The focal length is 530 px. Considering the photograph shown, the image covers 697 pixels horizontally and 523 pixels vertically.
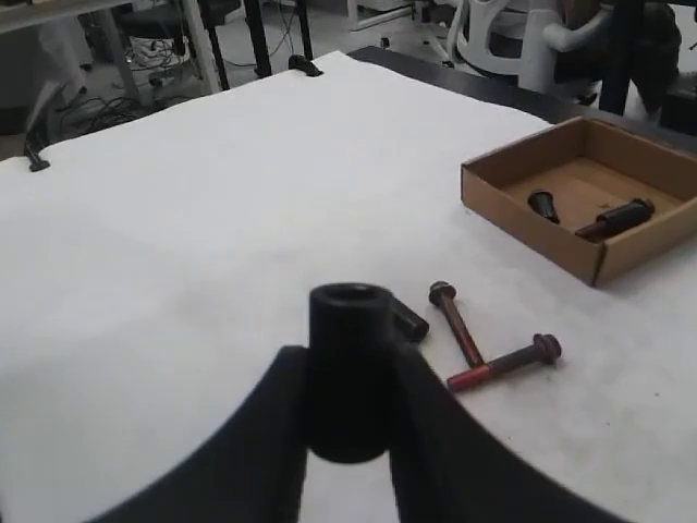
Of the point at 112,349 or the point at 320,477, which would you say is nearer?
the point at 320,477

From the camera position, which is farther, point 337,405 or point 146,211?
point 146,211

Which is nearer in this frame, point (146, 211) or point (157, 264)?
point (157, 264)

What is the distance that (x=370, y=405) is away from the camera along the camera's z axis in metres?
0.107

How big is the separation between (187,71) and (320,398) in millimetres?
3063

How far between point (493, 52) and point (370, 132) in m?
1.206

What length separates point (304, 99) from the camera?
2.449ft

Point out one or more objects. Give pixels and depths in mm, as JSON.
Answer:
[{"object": "spare sleeve", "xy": [410, 323], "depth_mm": 363}, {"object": "black sleeve", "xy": [349, 316], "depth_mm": 106}]

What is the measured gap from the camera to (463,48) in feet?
5.834

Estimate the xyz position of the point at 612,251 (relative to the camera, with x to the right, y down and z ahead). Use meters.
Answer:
(0.185, 0.009, 0.377)

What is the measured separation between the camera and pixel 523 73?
62.64 inches

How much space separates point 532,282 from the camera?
0.404 metres

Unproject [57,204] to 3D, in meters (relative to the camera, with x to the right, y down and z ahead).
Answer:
(-0.308, -0.036, 0.566)

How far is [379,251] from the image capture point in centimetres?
45.3

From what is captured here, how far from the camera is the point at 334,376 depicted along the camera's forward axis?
10.7 centimetres

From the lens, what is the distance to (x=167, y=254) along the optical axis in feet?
1.562

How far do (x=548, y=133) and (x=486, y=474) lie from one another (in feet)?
1.623

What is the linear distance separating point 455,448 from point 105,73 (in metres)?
3.626
